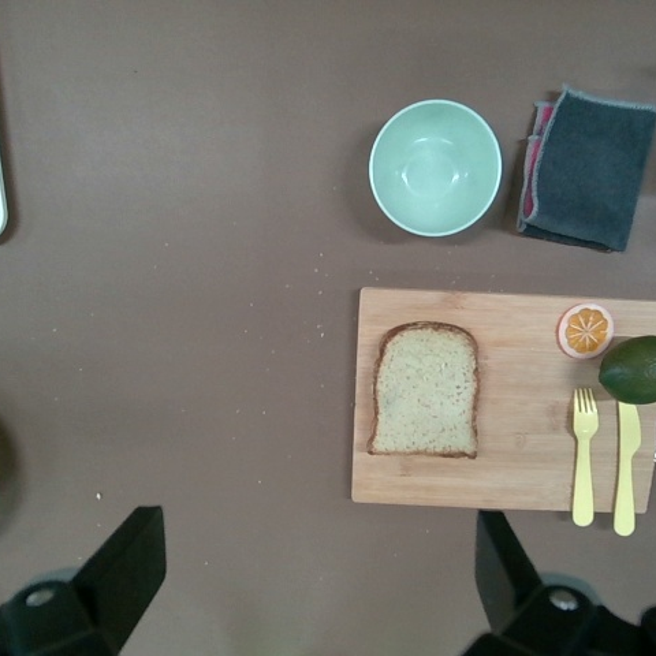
[request] Would the avocado at (644, 369) have to move leftward in the picture to reach its centre?
[reply] yes
[request] As the wrist camera sees it, which direction, right or left, brings the gripper toward contact with the avocado at (644, 369)?
[reply] right
[request] If I pad the canvas so the orange slice at (585, 328) ends up centred, which side needs no padding, left or right?
[reply] left
